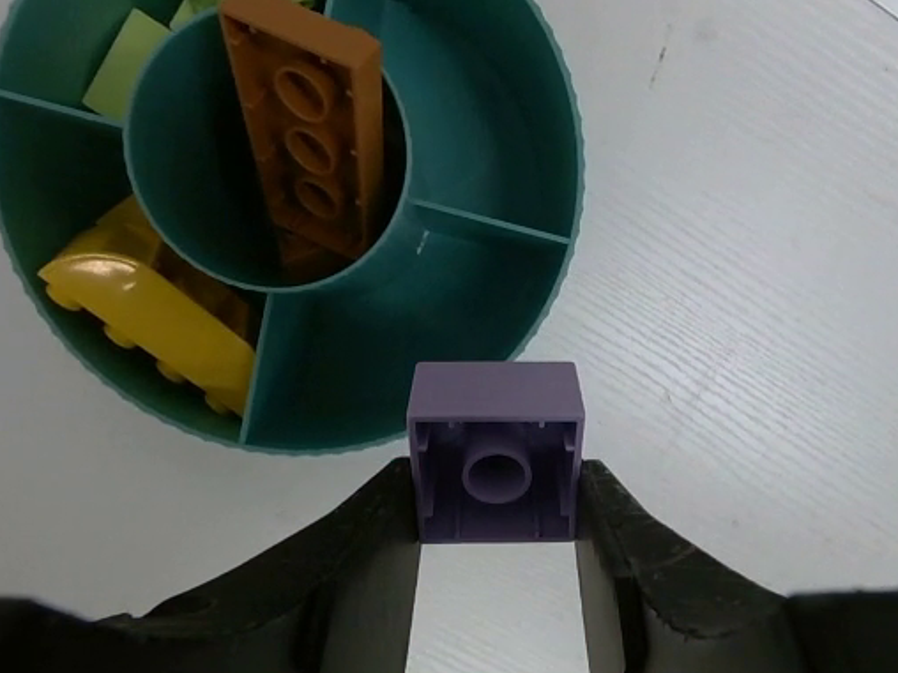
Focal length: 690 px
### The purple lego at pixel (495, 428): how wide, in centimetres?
Somewhere near 3.2 centimetres.

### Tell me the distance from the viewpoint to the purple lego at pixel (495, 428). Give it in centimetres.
It's about 13.4 centimetres away.

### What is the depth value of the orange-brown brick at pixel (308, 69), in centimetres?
Its depth is about 14.1 centimetres.

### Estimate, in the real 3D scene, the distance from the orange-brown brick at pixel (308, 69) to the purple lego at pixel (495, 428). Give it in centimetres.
Somewhere around 8.3 centimetres.

